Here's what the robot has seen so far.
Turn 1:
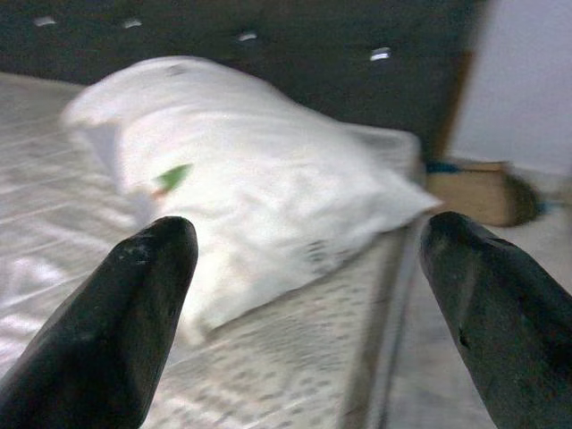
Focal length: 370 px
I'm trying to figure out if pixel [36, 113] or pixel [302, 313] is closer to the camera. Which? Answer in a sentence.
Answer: Pretty sure it's pixel [302, 313].
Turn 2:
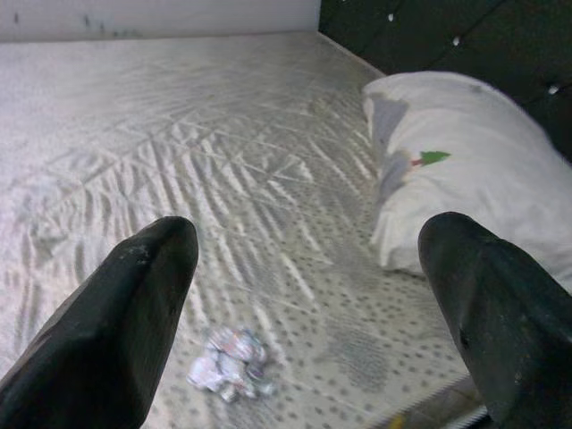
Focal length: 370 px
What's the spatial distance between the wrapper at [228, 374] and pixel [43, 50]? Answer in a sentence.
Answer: It's about 113.5 centimeters.
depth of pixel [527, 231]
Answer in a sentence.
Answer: That's 49.0 centimeters.
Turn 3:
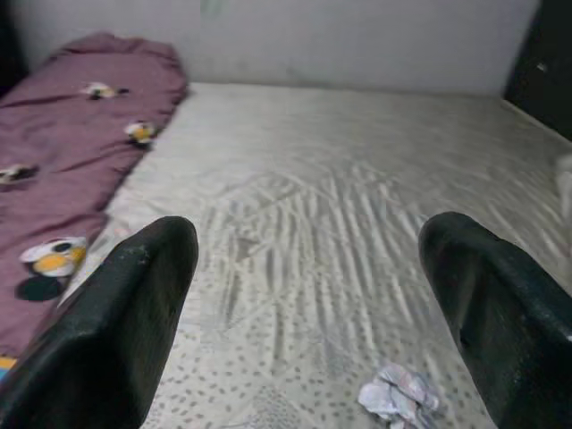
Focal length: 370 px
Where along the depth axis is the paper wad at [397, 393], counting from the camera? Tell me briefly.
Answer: 42.1 centimeters from the camera.
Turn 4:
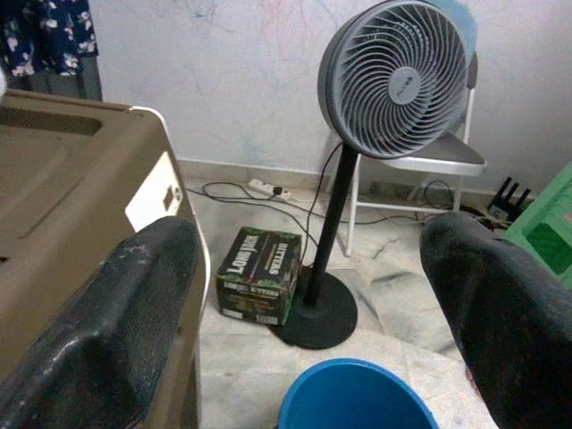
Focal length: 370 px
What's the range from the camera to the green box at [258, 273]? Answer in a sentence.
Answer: The camera is 92.8 centimeters from the green box at [258, 273].
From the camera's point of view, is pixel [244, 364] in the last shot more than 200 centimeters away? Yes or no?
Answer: No.
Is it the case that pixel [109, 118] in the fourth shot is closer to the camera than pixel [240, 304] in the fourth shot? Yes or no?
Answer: Yes.
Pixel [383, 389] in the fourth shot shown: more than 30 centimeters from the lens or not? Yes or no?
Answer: Yes.
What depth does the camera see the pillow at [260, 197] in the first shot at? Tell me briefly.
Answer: Depth: 43.6 centimeters.
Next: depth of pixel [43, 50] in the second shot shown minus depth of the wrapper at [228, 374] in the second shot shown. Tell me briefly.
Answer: Roughly 66.2 centimeters farther from the camera.
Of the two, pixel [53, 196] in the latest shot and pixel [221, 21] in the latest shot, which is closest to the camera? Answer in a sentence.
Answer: Pretty sure it's pixel [53, 196] in the latest shot.
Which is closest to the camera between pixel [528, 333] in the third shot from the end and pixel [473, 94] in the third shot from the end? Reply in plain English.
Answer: Pixel [528, 333] in the third shot from the end, it seems.
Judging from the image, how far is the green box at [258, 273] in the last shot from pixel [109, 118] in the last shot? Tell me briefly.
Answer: 67.4 centimeters or so.
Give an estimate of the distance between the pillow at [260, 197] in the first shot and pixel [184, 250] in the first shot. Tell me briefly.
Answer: roughly 34.5 centimeters
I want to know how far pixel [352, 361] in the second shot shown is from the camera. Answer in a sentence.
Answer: That's 45.3 centimeters.
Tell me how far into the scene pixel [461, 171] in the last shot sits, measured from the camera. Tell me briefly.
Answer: 112.1 centimeters or so.
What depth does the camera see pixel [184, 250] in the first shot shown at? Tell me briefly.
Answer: 9.3 centimeters.
